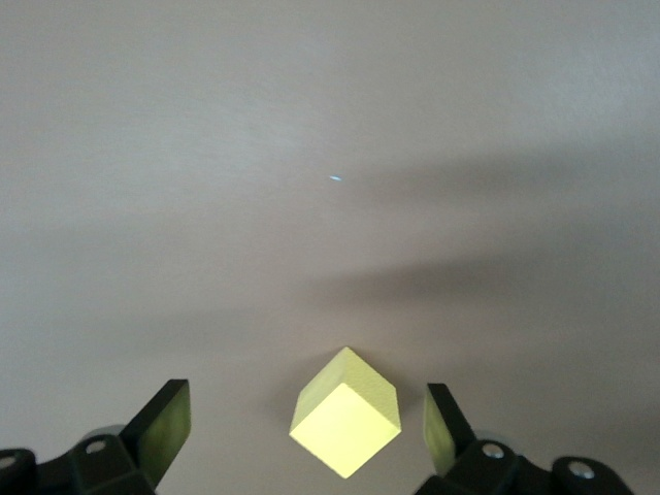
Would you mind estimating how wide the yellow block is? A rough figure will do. 8 cm
